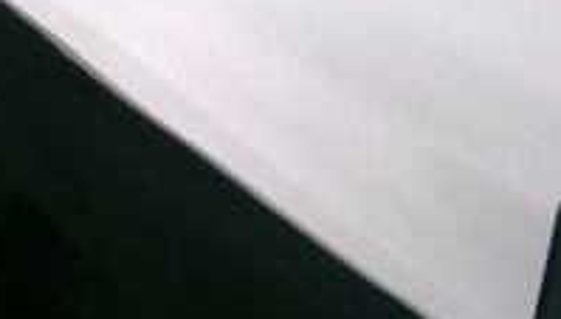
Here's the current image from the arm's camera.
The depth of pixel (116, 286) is seventeen centimetres.
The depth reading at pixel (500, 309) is sixteen centimetres.
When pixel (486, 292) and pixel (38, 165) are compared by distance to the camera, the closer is pixel (486, 292).
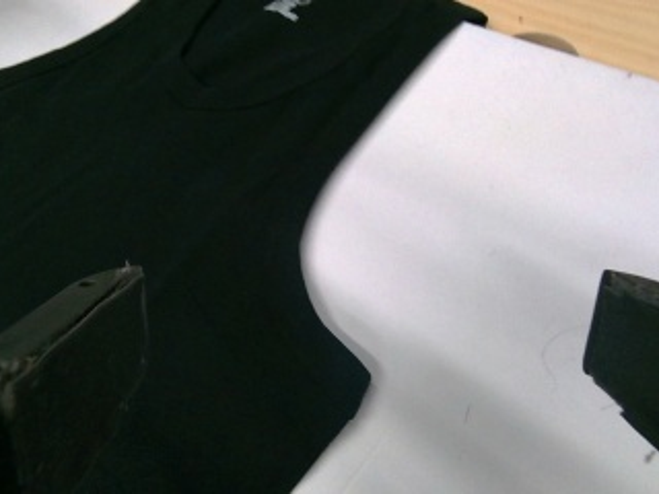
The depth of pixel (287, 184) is twenty-one centimetres.
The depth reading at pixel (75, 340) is seven centimetres.
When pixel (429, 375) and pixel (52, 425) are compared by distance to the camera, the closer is pixel (52, 425).
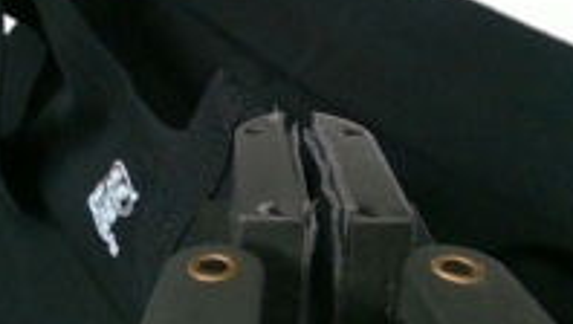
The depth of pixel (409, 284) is seven centimetres.
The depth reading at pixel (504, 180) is twenty-one centimetres.
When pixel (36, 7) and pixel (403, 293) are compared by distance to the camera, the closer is pixel (403, 293).
